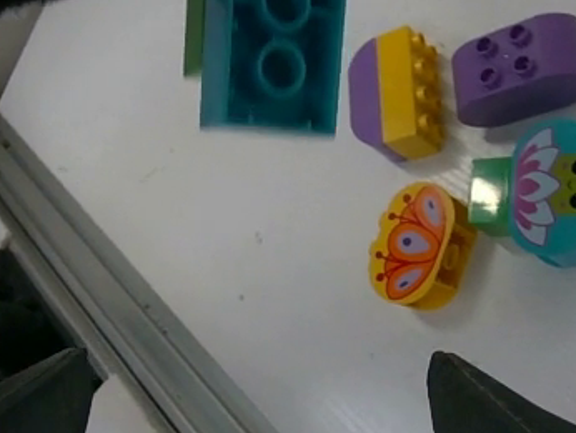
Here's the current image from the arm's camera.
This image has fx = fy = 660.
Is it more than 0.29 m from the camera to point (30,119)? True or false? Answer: true
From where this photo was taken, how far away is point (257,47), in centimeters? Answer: Roughly 16.7 cm.
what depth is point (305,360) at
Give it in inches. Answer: That's 15.2 in.
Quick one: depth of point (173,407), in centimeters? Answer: Roughly 44.7 cm from the viewpoint.
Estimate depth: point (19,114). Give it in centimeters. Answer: About 65.3 cm.
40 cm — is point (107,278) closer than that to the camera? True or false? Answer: false
